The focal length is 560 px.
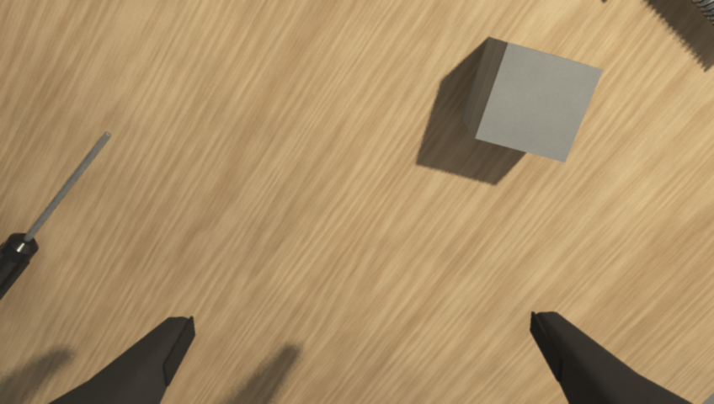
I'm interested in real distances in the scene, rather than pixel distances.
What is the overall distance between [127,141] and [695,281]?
0.928 feet

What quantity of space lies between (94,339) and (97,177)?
0.092 meters

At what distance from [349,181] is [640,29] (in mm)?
141

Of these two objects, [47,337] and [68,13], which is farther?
[47,337]

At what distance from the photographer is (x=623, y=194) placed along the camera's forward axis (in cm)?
26.1

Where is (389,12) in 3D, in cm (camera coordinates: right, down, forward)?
(1.4, -8.1, 23.6)

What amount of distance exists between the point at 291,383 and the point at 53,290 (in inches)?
5.24

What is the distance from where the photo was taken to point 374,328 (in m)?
0.290

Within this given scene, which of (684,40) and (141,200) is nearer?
(684,40)

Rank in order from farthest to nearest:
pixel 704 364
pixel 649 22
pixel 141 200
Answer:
pixel 704 364 → pixel 141 200 → pixel 649 22

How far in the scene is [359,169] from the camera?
26.0cm

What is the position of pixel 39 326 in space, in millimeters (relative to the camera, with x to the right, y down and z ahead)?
(-169, 66, 295)

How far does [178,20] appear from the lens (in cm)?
24.0

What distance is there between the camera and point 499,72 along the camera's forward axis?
0.207 m

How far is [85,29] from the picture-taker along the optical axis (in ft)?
0.795

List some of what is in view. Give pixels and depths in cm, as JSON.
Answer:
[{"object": "block", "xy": [529, 99], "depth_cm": 21.0}, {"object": "screwdriver", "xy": [25, 242], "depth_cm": 26.7}]

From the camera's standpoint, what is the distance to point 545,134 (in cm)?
21.5

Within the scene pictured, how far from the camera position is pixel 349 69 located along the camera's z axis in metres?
0.245
